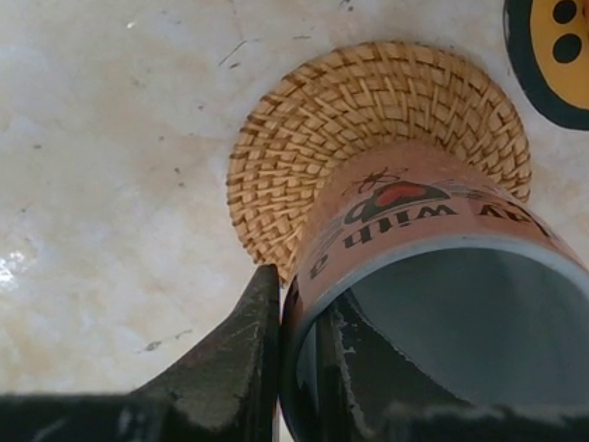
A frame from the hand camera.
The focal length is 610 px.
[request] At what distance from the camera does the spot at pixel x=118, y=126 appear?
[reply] 208 mm
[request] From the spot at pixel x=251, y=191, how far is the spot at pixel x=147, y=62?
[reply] 55 mm
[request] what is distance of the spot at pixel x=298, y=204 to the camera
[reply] 217 mm
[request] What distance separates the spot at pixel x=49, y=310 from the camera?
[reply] 245 mm
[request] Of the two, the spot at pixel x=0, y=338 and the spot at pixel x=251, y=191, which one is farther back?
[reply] The spot at pixel x=0, y=338
